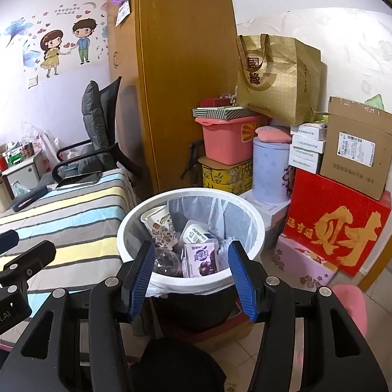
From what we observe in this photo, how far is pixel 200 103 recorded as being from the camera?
2.590 feet

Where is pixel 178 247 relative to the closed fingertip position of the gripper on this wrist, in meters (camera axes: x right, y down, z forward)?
(-0.031, 0.066, 0.240)

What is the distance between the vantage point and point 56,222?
322 mm

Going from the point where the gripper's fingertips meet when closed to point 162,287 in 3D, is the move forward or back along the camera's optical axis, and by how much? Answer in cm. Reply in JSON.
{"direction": "forward", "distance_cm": 6.9}

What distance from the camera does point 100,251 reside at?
251 millimetres

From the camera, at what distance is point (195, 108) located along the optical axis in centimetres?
78.3

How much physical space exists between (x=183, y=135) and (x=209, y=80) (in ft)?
1.007

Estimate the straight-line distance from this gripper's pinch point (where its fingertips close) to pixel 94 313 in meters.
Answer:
0.084

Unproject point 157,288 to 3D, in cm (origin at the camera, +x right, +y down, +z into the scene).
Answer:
(-4.4, 11.0, 19.8)

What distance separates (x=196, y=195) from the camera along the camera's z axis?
397 mm

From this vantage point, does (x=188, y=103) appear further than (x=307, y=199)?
Yes

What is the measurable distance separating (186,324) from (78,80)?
1606 millimetres

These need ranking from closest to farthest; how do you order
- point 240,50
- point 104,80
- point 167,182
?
point 240,50
point 167,182
point 104,80

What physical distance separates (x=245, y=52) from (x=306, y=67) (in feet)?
0.679

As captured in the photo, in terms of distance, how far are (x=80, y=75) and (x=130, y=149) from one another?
82.3 cm

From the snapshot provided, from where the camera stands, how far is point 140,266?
0.286ft

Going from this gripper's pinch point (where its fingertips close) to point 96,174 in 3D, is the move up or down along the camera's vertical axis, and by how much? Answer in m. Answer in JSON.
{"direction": "up", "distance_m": 0.110}

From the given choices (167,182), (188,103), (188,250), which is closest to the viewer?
(188,250)

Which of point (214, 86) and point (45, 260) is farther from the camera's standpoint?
point (214, 86)

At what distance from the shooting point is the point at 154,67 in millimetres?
616

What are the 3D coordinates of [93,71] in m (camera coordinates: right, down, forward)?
(-0.780, -0.977, 1.039)

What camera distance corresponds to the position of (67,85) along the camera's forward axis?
0.969m

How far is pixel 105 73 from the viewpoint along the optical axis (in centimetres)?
109.9

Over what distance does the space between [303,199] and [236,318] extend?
0.475m

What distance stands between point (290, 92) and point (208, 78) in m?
0.447

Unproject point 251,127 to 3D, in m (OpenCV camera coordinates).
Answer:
(0.237, -0.292, 0.735)

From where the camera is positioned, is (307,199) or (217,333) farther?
(307,199)
